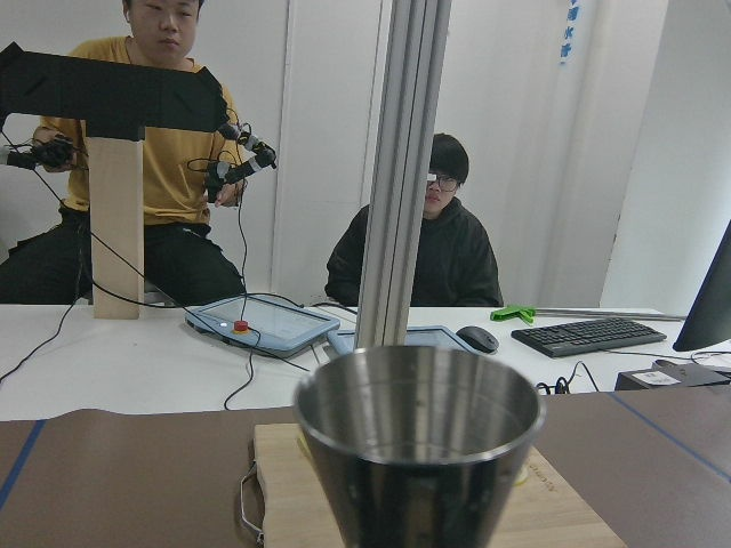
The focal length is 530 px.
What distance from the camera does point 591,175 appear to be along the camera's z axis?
244.3 cm

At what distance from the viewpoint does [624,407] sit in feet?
2.64

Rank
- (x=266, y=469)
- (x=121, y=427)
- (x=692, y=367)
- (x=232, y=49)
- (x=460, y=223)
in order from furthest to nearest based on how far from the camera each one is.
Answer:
1. (x=232, y=49)
2. (x=460, y=223)
3. (x=692, y=367)
4. (x=121, y=427)
5. (x=266, y=469)

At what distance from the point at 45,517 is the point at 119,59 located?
1205 mm

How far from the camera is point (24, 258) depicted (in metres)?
1.32

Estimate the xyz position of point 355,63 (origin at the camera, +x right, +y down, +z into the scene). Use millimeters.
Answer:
(-48, -989, 2456)

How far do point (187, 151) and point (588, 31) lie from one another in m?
1.95

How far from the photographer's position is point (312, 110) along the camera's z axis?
8.045 feet

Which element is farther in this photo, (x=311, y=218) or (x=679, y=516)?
(x=311, y=218)

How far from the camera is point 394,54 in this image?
58.8 cm

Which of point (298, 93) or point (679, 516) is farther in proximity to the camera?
point (298, 93)

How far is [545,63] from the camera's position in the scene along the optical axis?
2.67 meters

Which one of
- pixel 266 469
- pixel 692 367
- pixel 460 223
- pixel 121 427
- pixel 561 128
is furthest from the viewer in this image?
pixel 561 128

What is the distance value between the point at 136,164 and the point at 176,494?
2.657 feet

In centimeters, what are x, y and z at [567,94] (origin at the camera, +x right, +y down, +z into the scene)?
(95.1, -86.6, 251.2)

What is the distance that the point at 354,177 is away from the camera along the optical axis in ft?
8.57

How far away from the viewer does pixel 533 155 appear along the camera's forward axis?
2757 mm

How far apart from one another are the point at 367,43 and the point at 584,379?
6.222 ft

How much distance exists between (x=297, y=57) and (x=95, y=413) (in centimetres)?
208.4

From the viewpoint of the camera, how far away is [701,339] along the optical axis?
0.99 meters

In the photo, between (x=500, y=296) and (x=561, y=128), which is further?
(x=561, y=128)

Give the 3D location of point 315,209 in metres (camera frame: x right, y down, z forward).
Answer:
(-0.246, -0.330, 2.594)

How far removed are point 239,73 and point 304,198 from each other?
61.8 cm
